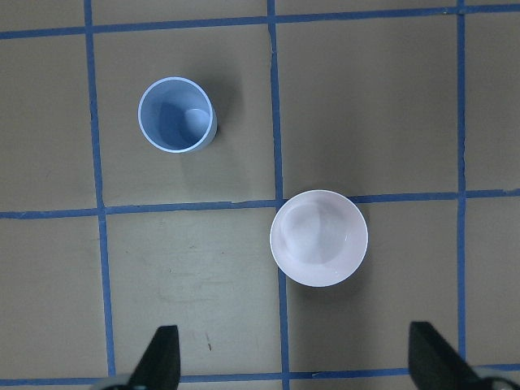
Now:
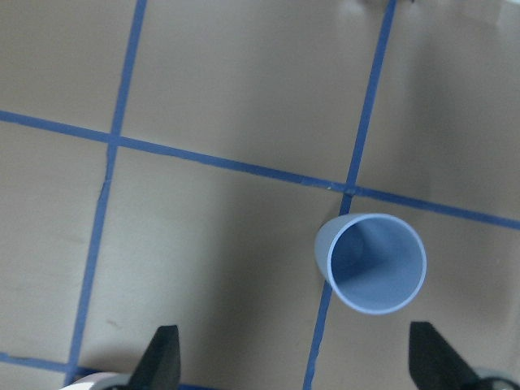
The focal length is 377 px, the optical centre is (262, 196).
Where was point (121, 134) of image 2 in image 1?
[274, 14]
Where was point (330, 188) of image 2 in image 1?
[445, 13]
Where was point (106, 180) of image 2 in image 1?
[272, 52]
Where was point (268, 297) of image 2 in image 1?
[416, 112]
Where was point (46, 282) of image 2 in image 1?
[247, 140]
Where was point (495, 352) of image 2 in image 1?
out of view
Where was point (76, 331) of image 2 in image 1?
[278, 172]
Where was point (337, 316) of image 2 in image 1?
[474, 114]
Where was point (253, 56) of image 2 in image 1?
out of view
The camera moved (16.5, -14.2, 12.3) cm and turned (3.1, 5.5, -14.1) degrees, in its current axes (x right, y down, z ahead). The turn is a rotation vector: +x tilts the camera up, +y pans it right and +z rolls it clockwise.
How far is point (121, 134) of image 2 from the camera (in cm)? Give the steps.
Same point in image 1: (274, 14)
Lens distortion: small
Corrected for the turn = (274, 14) rotated by (-3.1, -5.5, 14.1) degrees = (279, 43)
Shift in x = 279 - 121 = 158 px
Pixels from centre = 279 - 262 = 17 px
Depth = (focal length · move right - pixels from centre · move ahead) / shift = (377 · 16.5 - 17 · 12.3) / 158 = (6220.5 - 209.1) / 158 = 6011.4 / 158 = 38.0 cm
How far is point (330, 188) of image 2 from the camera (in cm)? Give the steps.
Same point in image 1: (445, 13)
Lens distortion: small
Corrected for the turn = (445, 13) rotated by (-3.1, -5.5, 14.1) degrees = (433, 87)
Shift in x = 433 - 330 = 103 px
Pixels from centre = 433 - 262 = 171 px
Depth = (focal length · move right - pixels from centre · move ahead) / shift = (377 · 16.5 - 171 · 12.3) / 103 = (6220.5 - 2103.3) / 103 = 4117.2 / 103 = 40.0 cm
